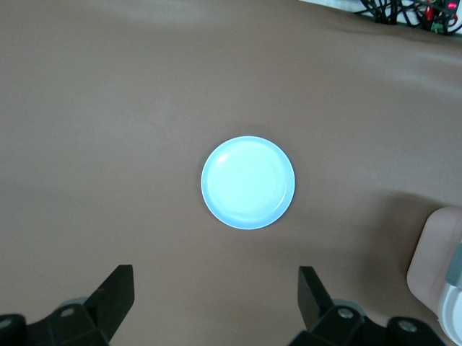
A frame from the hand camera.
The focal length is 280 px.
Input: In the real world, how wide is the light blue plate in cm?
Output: about 18.4 cm
